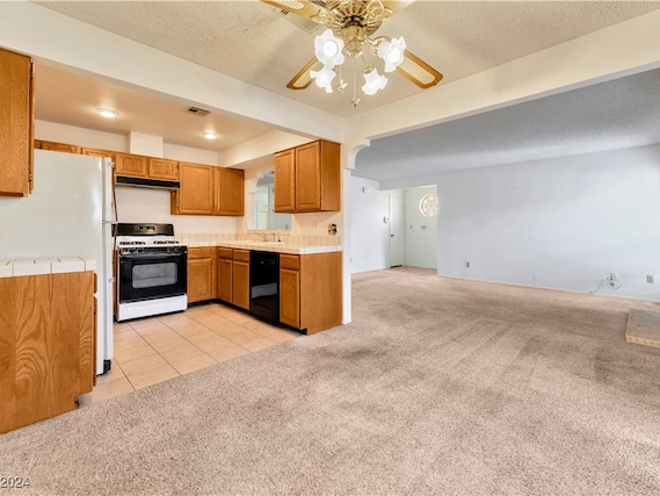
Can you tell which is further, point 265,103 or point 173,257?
point 173,257

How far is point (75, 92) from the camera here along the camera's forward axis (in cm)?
303

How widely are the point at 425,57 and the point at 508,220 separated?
502 cm

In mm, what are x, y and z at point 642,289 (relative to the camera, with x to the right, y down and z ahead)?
(5048, 672, 4893)

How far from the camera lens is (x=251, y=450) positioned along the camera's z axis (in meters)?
1.55

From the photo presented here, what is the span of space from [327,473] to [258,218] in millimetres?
4551

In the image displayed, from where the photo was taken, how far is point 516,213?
243 inches

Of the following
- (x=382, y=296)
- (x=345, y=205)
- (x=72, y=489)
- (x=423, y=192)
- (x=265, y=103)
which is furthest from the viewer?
(x=423, y=192)

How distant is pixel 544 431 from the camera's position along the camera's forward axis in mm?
1666

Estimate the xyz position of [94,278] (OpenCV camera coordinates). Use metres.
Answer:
(-1.54, 0.20, 2.05)

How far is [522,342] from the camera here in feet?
9.99

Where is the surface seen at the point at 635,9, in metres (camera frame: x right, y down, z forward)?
(1.83, -1.42, 1.81)

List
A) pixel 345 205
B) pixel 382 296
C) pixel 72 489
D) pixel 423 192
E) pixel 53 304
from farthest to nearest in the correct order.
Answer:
pixel 423 192, pixel 382 296, pixel 345 205, pixel 53 304, pixel 72 489

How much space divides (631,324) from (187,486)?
4.48 meters

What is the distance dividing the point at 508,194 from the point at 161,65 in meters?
6.33

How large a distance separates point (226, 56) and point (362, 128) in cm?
160

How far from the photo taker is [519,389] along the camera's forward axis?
6.94 ft

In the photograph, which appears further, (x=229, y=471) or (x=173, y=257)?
(x=173, y=257)

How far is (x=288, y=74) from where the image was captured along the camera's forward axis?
260 centimetres

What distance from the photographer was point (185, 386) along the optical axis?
2193 millimetres

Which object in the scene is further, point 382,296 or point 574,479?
point 382,296

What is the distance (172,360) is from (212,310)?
1.69m

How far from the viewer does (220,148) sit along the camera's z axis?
16.8 feet
